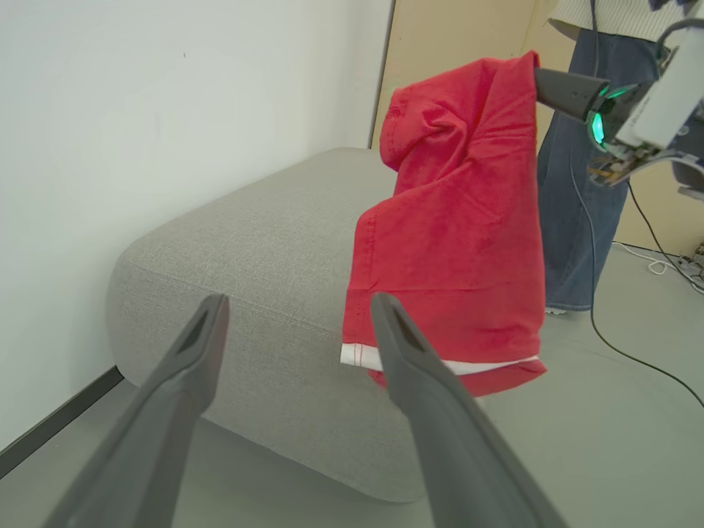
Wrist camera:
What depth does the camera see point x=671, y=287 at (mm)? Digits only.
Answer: 1446
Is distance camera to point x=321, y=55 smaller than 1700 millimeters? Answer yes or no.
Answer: Yes.
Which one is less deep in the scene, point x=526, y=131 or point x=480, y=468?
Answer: point x=480, y=468
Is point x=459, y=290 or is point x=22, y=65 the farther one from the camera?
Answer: point x=22, y=65
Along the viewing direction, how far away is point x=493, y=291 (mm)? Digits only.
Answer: 265
